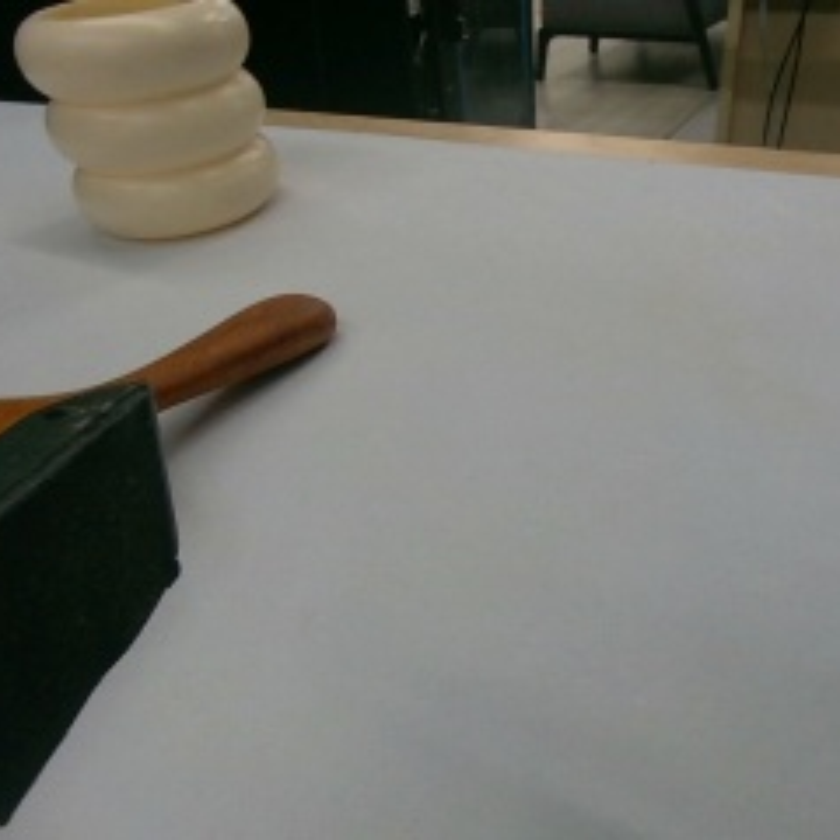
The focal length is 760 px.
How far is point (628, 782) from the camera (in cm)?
14.2
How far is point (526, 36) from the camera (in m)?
2.088
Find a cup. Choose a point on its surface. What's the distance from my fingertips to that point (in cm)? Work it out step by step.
Where the fingertips would meet: pixel (552, 463), depth ≈ 11.2 cm
Cup: pixel (152, 117), depth ≈ 34.1 cm
Forward = object depth - fingertip depth = 34.1 - 11.2 = 22.9 cm
Right of the fingertips ≈ -16.2 cm
Down from the fingertips ≈ -14.3 cm
Distance = sqrt(forward^2 + right^2 + down^2) = sqrt(22.9^2 + (-16.2)^2 + (-14.3)^2) = 31.5 cm
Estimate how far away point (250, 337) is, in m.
0.257
